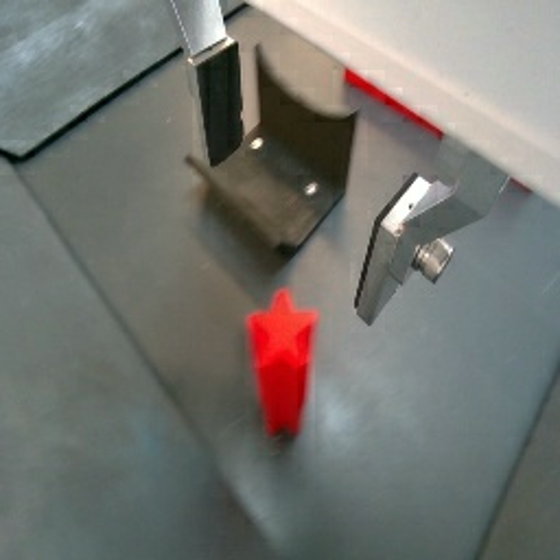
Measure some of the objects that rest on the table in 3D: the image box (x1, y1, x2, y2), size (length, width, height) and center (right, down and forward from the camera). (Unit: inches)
- red plastic part: [247, 289, 319, 435], [1.4, 1.3, 4.0], [0.1, 1.8, 8.6] in
- black curved metal bracket: [188, 48, 357, 254], [4.6, 4.2, 2.3], [-0.4, -3.2, 12.8] in

